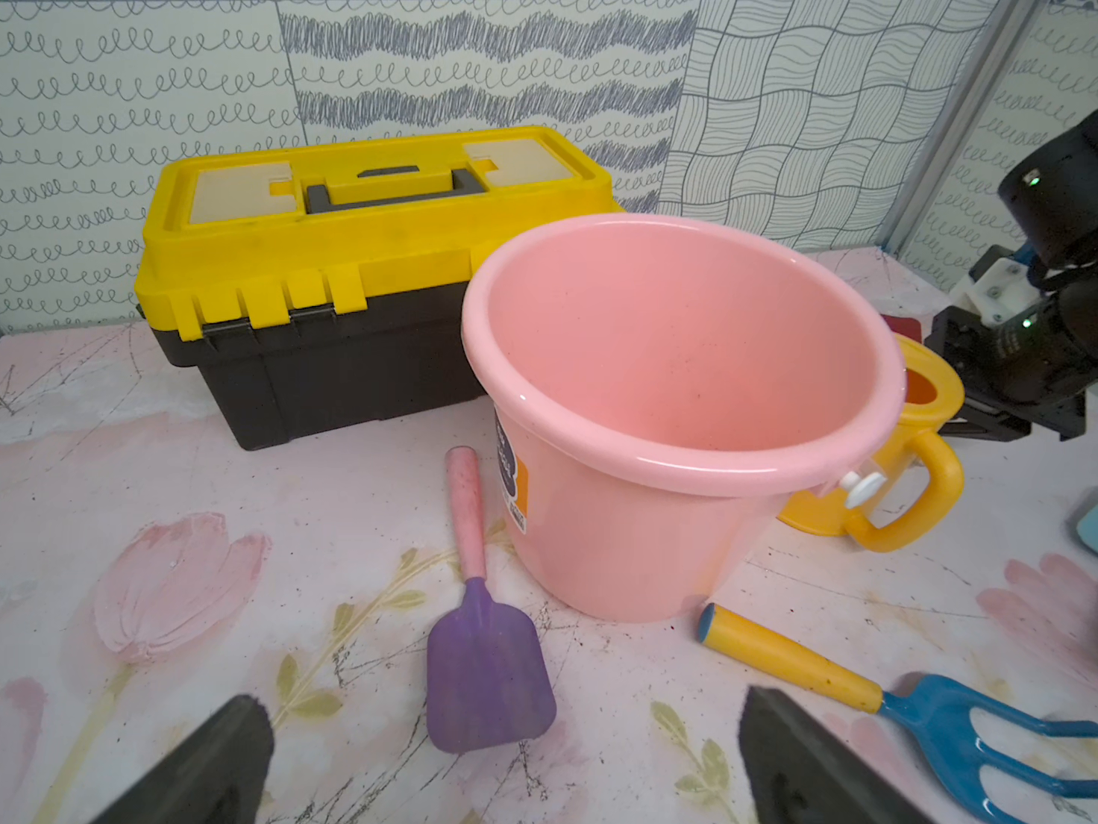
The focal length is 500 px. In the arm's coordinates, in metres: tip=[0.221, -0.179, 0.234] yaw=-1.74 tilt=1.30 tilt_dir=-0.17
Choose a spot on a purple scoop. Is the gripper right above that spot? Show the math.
Purple scoop: pixel (487, 679)
Going straight down, the gripper lands: below the image
Error right in the image ~ -0.007 m
Error up in the image ~ 0.096 m
Image right, in the arm's axes = (cos(yaw), sin(yaw)) = (cos(-1.74), sin(-1.74)) = (-0.168, -0.986)
Image up, in the arm's axes = (-sin(yaw), cos(yaw)) = (0.986, -0.168)
Move = error right * image right + error up * image up = -0.007 * (-0.168, -0.986) + 0.096 * (0.986, -0.168) = (0.096, -0.009) m
Target = tip + move = (0.221, -0.179) + (0.096, -0.009) = (0.317, -0.188) m
Length of the move = sqrt(0.096**2 + (-0.009)**2) = 0.096 m
Lined up (within 0.02 m)? 0.096 >= 0.02, so no
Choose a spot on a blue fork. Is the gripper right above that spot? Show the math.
Blue fork: pixel (935, 710)
Going straight down, the gripper lands: below the image
Error right in the image ~ 0.255 m
Error up in the image ~ 0.079 m
Image right, in the arm's axes = (cos(yaw), sin(yaw)) = (cos(-1.74), sin(-1.74)) = (-0.168, -0.986)
Image up, in the arm's axes = (-sin(yaw), cos(yaw)) = (0.986, -0.168)
Move = error right * image right + error up * image up = 0.255 * (-0.168, -0.986) + 0.079 * (0.986, -0.168) = (0.035, -0.265) m
Target = tip + move = (0.221, -0.179) + (0.035, -0.265) = (0.256, -0.444) m
Length of the move = sqrt(0.035**2 + (-0.265)**2) = 0.267 m
Lined up (within 0.02 m)? 0.267 >= 0.02, so no
